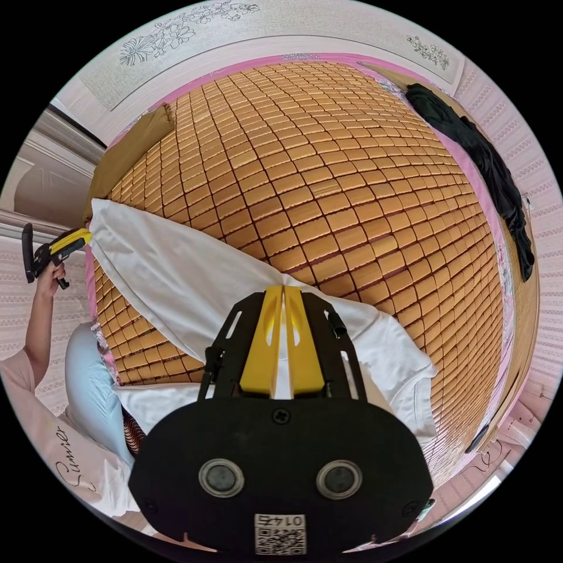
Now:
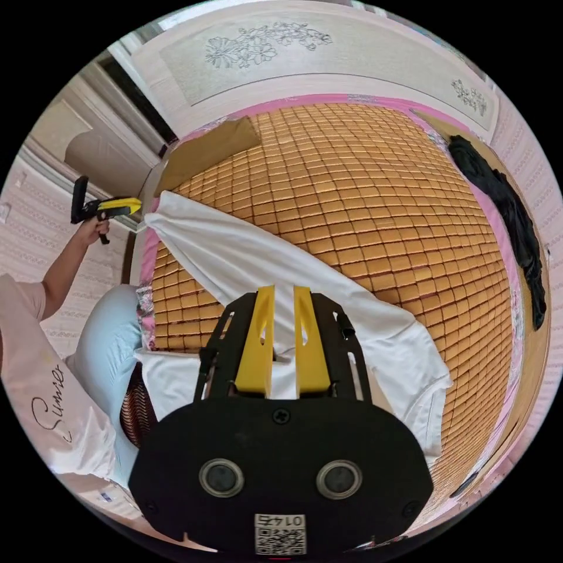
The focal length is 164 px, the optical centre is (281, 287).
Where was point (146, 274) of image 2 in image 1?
[93, 309]
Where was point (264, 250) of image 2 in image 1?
[180, 259]
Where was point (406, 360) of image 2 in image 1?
[376, 359]
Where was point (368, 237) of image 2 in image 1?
[304, 212]
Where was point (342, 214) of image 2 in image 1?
[267, 189]
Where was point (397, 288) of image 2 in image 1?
[351, 272]
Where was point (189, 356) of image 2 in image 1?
[147, 387]
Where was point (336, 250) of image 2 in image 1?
[262, 238]
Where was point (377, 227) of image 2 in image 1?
[314, 195]
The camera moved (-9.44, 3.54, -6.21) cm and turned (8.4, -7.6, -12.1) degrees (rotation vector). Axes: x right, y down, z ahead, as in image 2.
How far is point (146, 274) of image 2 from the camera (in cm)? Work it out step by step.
In image 1: (93, 309)
Lens distortion: too large to triangulate
Estimated depth: about 40.8 cm
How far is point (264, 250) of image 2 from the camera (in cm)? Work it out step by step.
In image 1: (180, 259)
Lens distortion: too large to triangulate
Estimated depth: about 33.9 cm
